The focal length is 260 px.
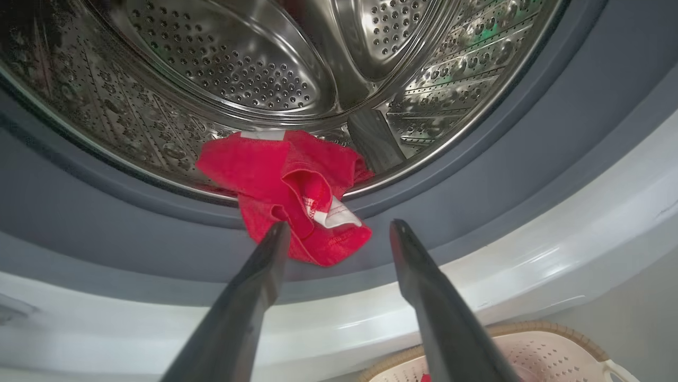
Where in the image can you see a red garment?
[285,175]

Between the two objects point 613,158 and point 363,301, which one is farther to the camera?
point 363,301

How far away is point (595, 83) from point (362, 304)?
0.687 ft

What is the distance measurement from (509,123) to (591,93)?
4.5 cm

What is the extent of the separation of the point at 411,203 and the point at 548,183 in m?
0.087

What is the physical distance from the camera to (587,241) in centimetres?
16.3

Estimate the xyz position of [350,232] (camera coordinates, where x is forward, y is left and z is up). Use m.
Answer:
(0.178, -0.007, -0.020)

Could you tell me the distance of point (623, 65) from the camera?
5.09 inches

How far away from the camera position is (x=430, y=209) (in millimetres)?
193

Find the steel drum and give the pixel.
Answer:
(238, 79)

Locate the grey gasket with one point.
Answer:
(106,227)

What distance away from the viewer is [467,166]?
191 mm

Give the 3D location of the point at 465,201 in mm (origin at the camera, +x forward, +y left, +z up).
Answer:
(185, -90, 2)

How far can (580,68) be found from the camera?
148 mm

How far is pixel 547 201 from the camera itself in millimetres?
158

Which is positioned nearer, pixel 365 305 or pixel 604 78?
pixel 604 78

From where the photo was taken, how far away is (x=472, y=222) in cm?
17.8

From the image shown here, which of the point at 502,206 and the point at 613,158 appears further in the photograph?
the point at 502,206

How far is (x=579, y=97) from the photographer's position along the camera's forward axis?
0.150 m
